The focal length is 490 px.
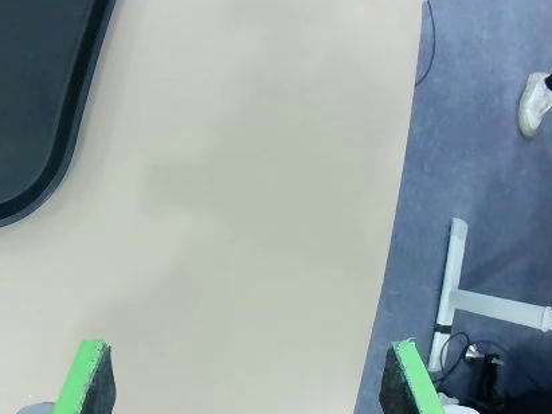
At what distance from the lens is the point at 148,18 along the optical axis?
30.5 cm

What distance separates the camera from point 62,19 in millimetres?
281

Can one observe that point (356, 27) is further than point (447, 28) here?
No

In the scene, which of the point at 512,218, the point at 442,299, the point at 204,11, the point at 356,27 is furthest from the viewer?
the point at 512,218

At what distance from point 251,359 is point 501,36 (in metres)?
1.606

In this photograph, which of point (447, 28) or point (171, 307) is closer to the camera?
point (171, 307)

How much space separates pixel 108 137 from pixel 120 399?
0.174 m

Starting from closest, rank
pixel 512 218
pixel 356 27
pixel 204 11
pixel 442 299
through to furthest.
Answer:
pixel 204 11 < pixel 356 27 < pixel 442 299 < pixel 512 218

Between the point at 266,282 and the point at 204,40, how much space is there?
17.4cm

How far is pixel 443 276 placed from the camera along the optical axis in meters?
1.408

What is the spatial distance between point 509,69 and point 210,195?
1562 mm

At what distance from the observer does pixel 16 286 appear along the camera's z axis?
0.273m

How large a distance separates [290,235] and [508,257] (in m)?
1.422

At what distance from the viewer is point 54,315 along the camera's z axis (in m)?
0.282

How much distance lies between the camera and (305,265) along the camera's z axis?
1.141 feet

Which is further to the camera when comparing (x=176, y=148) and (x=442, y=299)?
(x=442, y=299)

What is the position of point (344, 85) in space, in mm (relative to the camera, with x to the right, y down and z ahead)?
(53, -93, 362)

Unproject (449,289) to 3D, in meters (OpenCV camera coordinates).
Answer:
(0.524, 0.246, 1.388)

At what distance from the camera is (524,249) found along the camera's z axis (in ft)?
5.090

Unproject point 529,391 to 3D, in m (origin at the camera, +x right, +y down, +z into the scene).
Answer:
(0.991, 0.705, 1.610)

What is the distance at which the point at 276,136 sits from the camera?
0.339 m

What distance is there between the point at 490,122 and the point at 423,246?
492 mm

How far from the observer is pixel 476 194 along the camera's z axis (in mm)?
1461
